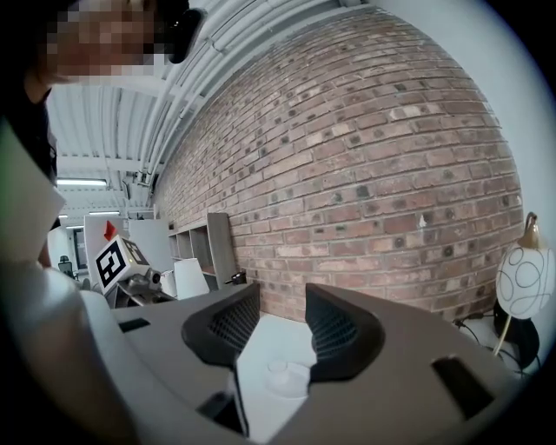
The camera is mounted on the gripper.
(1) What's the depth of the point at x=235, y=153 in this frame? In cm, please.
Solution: 69.3 centimetres
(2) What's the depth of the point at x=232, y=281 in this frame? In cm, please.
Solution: 56.2 centimetres
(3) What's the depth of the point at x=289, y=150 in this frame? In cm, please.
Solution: 50.9 centimetres
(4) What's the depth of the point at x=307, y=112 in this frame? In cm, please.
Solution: 45.2 centimetres
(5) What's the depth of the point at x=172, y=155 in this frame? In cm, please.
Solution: 153.1 centimetres
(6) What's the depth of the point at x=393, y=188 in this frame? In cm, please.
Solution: 32.4 centimetres
